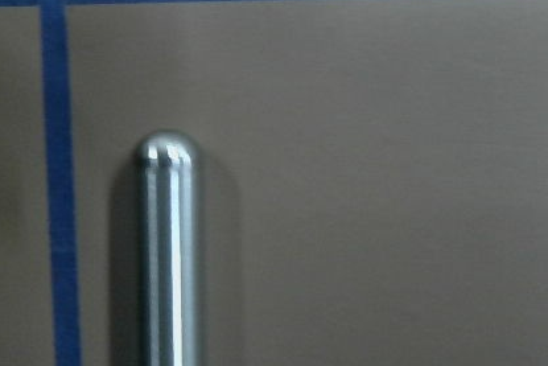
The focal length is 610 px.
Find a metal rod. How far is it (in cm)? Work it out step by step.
Position in the image: (171, 337)
Edge pixels: (142, 271), (198, 270)
Span in pixels = √((198 - 142)² + (271 - 270)²) = 56 px
Physical span ≈ 1.9 cm
Distance from the camera = focal length · physical span / span in pixels = 610 · 1.9 / 56 = 20.7 cm
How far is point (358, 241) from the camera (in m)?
0.21
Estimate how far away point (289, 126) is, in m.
0.21
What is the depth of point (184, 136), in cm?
20.9
